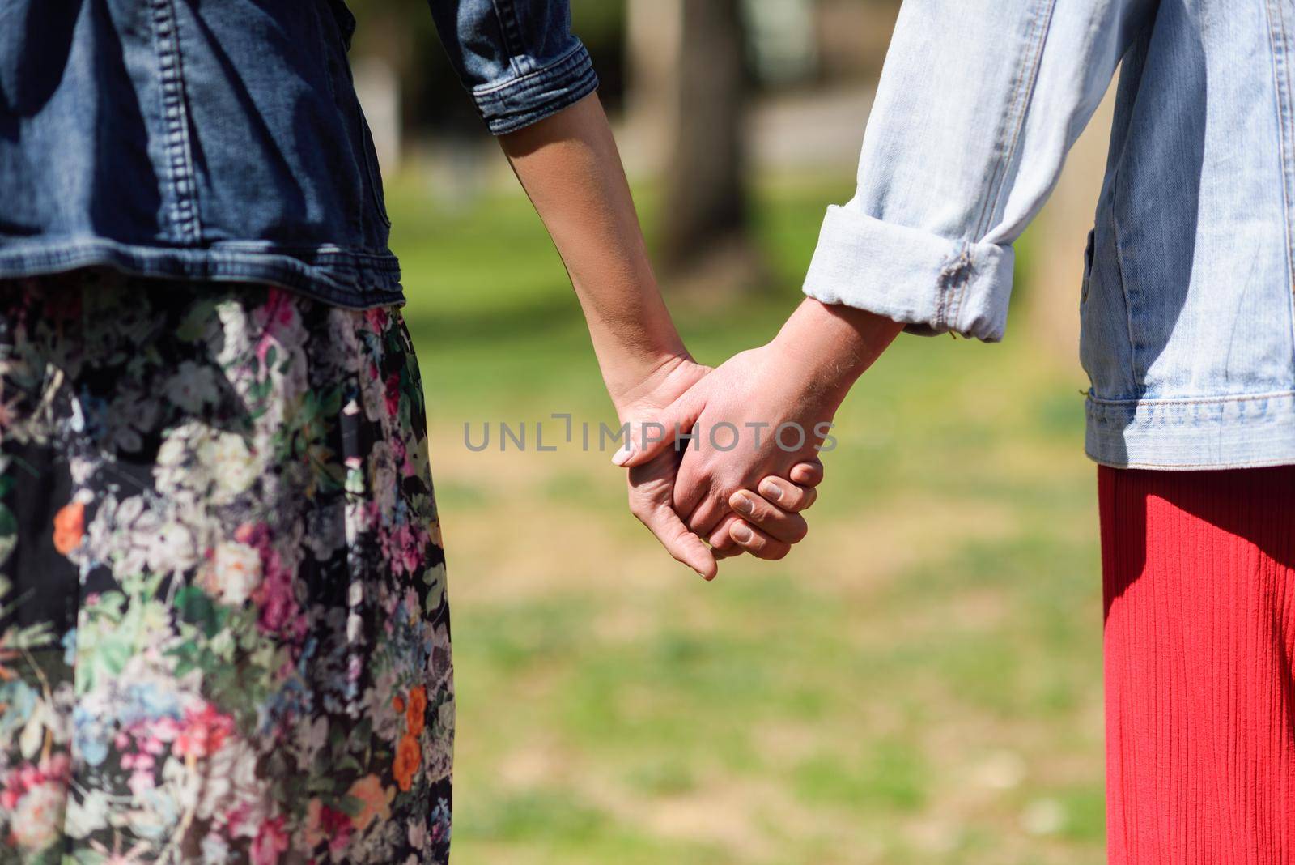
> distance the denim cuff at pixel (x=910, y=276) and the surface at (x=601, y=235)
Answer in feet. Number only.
0.7
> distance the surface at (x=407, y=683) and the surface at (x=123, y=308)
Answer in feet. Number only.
0.9
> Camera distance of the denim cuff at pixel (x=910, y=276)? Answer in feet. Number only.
4.4
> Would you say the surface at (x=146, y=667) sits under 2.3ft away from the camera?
No.
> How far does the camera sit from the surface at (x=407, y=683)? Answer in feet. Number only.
4.3
